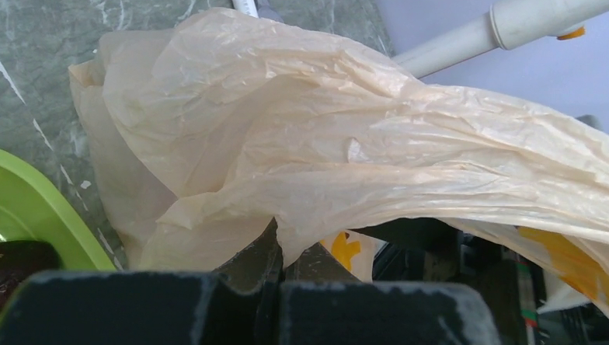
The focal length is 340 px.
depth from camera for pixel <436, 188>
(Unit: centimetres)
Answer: Close to 9.8 cm.
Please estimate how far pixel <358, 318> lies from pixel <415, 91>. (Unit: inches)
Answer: Close to 3.7 in.
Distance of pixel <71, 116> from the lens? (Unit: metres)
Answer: The depth is 0.279 m.
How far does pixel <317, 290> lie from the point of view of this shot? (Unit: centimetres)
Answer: I'd estimate 3.3 cm.
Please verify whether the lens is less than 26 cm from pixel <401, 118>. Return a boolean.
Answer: true
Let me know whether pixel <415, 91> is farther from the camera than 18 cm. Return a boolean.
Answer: false
